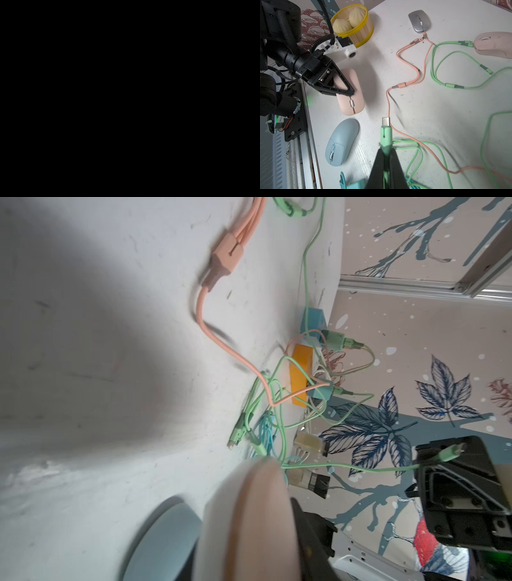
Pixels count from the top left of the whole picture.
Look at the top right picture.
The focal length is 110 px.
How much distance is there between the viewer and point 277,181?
29.0 centimetres

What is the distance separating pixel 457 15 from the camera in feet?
1.21

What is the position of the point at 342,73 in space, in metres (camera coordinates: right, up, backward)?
(-0.108, 0.049, -0.263)

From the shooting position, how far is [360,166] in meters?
0.26

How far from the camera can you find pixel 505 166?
8.01 inches

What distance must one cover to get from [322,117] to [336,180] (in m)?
0.17

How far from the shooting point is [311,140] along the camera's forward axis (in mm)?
316

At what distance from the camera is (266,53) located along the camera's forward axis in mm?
223

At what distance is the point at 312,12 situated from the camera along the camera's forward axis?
1.508 feet

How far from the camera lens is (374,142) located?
273 millimetres

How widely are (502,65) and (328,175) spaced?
51.5 centimetres

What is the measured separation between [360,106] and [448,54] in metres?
0.29

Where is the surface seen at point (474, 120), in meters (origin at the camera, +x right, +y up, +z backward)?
(0.200, -0.056, -0.241)

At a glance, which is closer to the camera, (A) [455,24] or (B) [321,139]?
(B) [321,139]

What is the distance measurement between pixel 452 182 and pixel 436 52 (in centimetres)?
30.9

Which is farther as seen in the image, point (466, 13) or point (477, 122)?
point (466, 13)

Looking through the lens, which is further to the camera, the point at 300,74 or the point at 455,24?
the point at 455,24

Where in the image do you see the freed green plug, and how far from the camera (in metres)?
(385, 132), 0.090 metres
